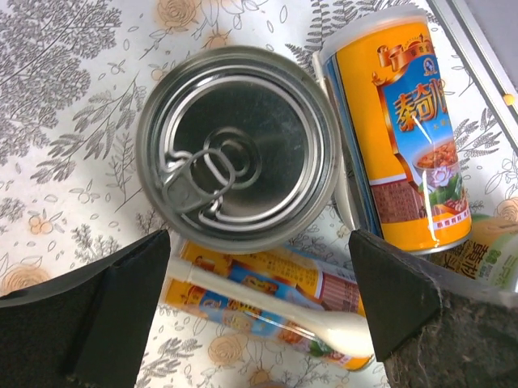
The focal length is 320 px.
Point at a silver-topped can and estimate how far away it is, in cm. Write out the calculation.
Pixel: (239, 153)
Edge pixels: (165, 76), (311, 221)
Size in pixels = sqrt((311 - 165)^2 + (221 - 76)^2) = 206 px
True size ≈ 8.5 cm
Distance = focal length * true size / size in pixels = 320 * 8.5 / 206 = 13.2 cm
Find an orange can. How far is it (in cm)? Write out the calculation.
Pixel: (382, 73)
Edge pixels: (367, 16), (427, 252)
Size in pixels = sqrt((427 - 367)^2 + (252 - 16)^2) = 244 px
True size ≈ 14.3 cm
Distance = focal length * true size / size in pixels = 320 * 14.3 / 244 = 18.8 cm
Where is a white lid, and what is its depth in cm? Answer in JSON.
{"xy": [398, 15], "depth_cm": 17.5}
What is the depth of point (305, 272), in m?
0.196
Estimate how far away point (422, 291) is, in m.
0.084
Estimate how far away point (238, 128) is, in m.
0.134
